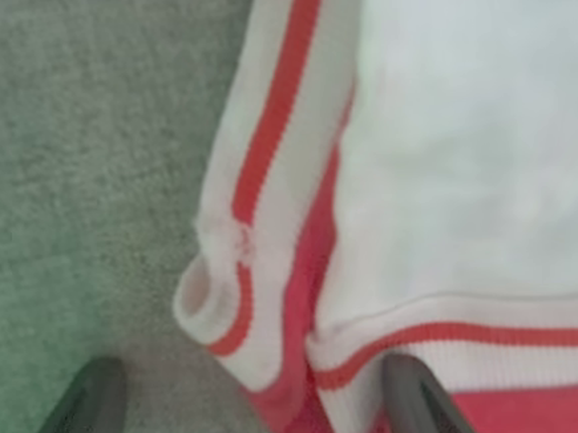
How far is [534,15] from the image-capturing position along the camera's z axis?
86mm

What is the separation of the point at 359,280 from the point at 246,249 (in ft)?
0.055

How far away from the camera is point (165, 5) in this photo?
7.9 centimetres

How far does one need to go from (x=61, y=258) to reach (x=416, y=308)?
0.166ft

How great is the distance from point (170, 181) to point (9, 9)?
27 mm

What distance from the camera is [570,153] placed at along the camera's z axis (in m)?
0.094

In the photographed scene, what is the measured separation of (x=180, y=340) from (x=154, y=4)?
0.142ft

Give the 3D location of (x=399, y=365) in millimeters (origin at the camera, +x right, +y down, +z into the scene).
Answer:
(16, 22, 93)

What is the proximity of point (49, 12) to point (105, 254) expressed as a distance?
1.15 inches

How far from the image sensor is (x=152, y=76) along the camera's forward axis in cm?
7.9

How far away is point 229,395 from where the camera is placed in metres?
0.093

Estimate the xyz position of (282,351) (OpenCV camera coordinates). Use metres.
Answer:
(-0.001, 0.019, 0.090)

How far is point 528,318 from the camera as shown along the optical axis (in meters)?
0.103

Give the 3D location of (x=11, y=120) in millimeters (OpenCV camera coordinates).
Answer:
(-33, -11, 76)

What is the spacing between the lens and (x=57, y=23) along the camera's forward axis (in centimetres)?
7.5

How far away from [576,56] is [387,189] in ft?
0.101

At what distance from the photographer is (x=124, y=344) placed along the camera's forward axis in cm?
8.5

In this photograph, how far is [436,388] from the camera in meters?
0.088
